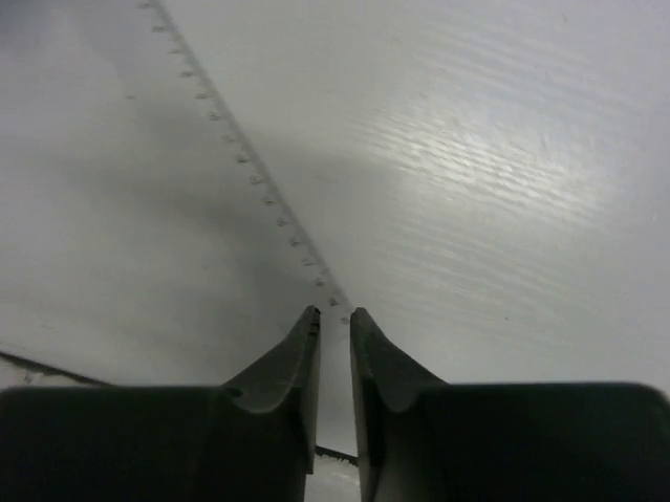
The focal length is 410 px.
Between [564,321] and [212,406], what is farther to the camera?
[564,321]

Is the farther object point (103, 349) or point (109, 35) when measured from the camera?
point (103, 349)

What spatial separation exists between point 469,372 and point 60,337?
183 millimetres

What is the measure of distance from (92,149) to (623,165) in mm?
213

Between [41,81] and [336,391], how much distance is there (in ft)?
0.584

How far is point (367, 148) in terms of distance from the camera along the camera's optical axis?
16.3cm

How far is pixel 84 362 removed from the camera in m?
0.188

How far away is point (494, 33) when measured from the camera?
0.152 m

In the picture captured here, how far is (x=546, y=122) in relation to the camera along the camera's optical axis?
0.511 ft

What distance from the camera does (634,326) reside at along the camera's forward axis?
0.166 m

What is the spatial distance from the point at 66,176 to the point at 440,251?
0.524 ft

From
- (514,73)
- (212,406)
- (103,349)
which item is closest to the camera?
(212,406)

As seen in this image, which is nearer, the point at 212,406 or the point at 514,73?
the point at 212,406

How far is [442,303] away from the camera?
17.1 cm

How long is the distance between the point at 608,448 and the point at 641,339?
6.81 inches

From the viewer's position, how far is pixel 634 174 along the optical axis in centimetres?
15.6

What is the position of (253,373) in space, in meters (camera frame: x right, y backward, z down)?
(-0.017, -0.087, 0.026)

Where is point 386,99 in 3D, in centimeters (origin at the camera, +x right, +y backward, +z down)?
(2.0, -15.9, -5.9)

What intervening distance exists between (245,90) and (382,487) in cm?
14.7

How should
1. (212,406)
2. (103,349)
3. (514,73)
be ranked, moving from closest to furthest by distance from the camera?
(212,406)
(514,73)
(103,349)

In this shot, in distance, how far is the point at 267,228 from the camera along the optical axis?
17.1 centimetres

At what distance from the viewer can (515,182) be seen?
0.161 metres

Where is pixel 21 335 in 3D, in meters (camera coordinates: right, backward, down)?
(-0.144, -0.189, 0.039)
